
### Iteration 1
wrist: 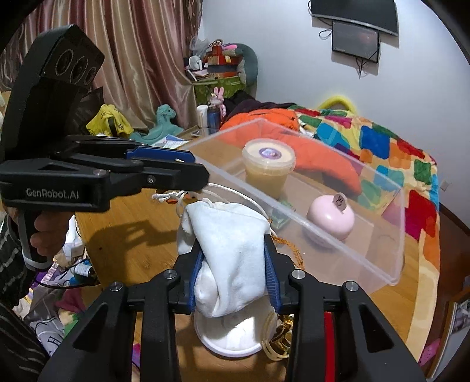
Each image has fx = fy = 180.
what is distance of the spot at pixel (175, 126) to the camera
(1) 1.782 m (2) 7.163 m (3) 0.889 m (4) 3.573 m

(1)

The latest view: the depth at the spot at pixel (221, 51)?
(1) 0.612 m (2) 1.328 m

(2)


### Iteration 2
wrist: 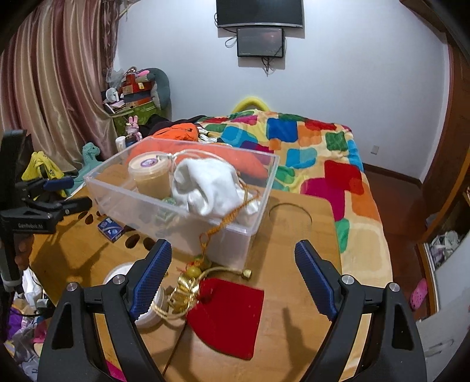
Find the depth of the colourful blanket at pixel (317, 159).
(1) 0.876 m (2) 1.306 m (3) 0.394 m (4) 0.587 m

(4)

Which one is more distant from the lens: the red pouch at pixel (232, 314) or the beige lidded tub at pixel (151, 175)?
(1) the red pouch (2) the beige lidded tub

(2)

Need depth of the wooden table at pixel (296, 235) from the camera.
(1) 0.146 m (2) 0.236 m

(2)

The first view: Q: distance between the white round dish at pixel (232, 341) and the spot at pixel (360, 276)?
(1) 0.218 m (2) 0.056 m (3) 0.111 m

(3)

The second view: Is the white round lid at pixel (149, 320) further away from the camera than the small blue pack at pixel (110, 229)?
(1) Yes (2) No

(2)

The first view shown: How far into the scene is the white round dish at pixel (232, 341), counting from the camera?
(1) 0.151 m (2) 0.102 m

(2)

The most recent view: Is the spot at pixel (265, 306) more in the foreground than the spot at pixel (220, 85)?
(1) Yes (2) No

(1)

